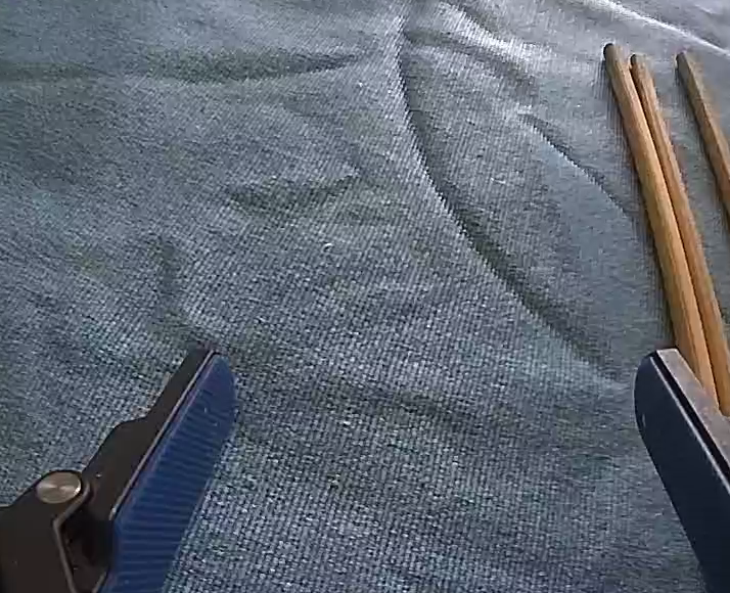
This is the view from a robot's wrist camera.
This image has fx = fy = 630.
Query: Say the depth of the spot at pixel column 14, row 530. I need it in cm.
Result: roughly 7.0 centimetres
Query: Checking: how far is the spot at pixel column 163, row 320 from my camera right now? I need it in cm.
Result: roughly 13.3 centimetres
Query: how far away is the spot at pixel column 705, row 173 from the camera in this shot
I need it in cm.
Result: roughly 19.0 centimetres
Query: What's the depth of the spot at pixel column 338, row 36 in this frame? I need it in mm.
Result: roughly 194 millimetres
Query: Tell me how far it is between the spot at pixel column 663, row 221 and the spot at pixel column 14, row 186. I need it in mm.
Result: roughly 178 millimetres
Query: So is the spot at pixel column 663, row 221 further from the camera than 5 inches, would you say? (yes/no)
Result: yes
